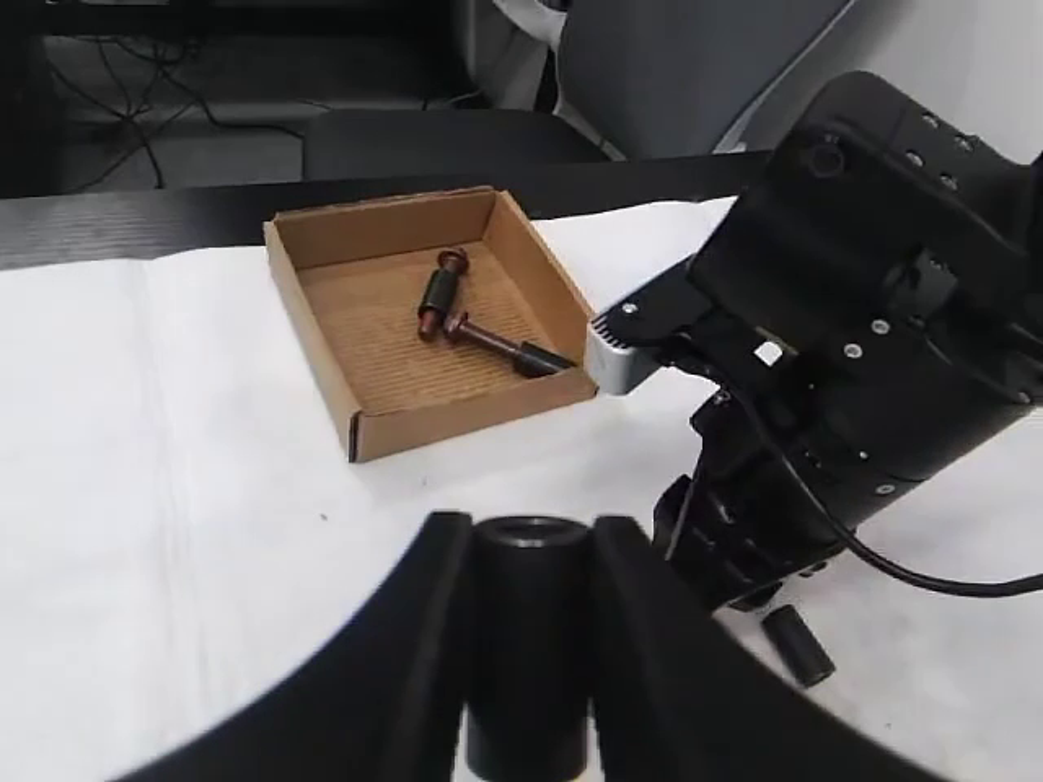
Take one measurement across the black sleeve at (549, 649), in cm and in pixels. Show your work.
Physical size: about 1.6 cm
Edges: (475, 649), (592, 649)
Apparent size = 592 - 475 = 117 px
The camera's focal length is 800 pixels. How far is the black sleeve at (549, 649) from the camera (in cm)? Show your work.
Distance = focal length * physical size / apparent size = 800 * 1.6 / 117 = 10.9 cm
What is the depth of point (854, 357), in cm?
24.7
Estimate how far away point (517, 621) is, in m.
0.103
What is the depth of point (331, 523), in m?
0.384
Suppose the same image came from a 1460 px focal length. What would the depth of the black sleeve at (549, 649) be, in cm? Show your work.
Distance = focal length * physical size / apparent size = 1460 * 1.6 / 117 = 20.0 cm
